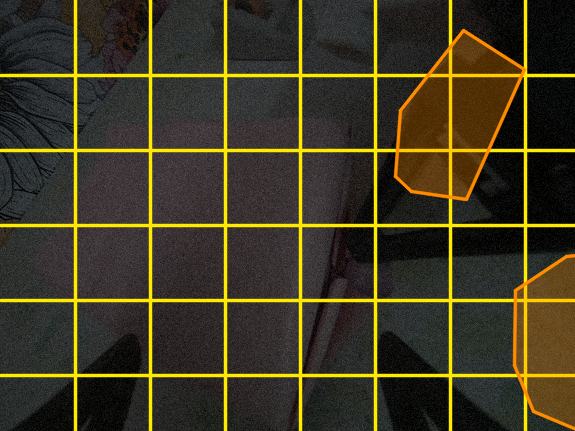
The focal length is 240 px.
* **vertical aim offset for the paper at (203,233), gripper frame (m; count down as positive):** -0.014
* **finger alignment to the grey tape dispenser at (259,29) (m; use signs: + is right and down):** 0.004, -0.132
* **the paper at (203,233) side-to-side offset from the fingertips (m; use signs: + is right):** -0.031
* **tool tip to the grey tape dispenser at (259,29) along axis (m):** 0.263
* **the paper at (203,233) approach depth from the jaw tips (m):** 0.058
